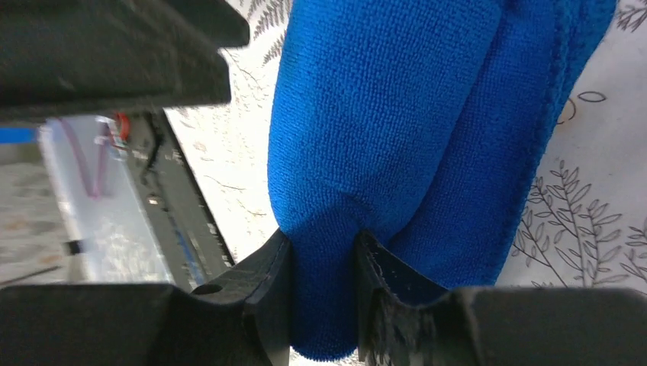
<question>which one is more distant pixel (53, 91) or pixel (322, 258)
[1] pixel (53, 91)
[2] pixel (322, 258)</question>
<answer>[2] pixel (322, 258)</answer>
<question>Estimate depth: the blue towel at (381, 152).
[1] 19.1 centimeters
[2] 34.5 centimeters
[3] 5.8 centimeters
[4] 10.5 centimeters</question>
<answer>[4] 10.5 centimeters</answer>
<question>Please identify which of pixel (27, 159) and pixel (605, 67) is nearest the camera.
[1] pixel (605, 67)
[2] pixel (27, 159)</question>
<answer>[1] pixel (605, 67)</answer>
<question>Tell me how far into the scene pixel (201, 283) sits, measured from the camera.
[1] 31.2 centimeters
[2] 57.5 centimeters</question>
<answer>[1] 31.2 centimeters</answer>
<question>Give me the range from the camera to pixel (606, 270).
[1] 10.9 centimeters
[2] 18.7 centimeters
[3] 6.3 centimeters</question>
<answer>[1] 10.9 centimeters</answer>
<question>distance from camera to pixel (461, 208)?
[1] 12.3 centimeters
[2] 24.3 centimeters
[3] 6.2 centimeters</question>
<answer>[1] 12.3 centimeters</answer>
